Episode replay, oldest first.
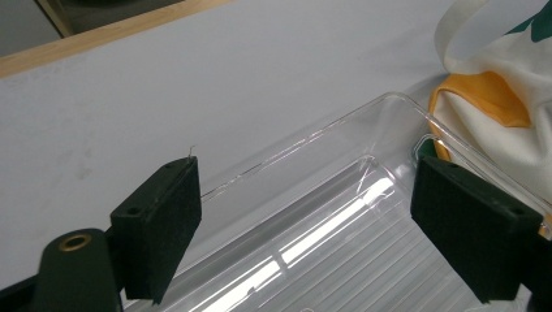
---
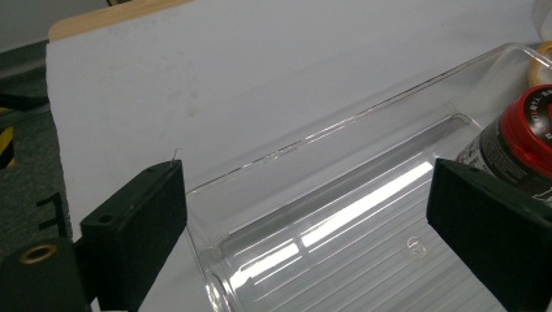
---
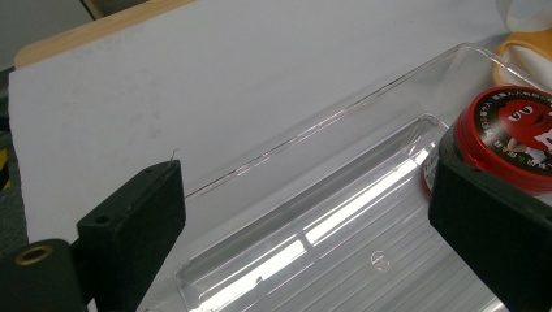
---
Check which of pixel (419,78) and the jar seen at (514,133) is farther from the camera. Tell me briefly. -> Probably pixel (419,78).
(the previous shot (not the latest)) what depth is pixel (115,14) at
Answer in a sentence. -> I'd estimate 37.2 cm.
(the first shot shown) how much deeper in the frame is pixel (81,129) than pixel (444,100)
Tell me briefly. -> Around 6.4 cm deeper.
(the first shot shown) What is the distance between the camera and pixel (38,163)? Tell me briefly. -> Maybe 25.5 cm.
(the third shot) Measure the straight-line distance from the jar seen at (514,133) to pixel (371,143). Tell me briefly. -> 10.6 cm or so.
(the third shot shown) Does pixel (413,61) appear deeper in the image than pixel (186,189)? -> Yes
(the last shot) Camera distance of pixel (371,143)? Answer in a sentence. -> It's roughly 24.5 cm from the lens.
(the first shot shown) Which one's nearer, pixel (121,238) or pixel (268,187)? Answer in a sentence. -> I'd say pixel (121,238).
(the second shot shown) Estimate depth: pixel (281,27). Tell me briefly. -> Somewhere near 34.0 cm.
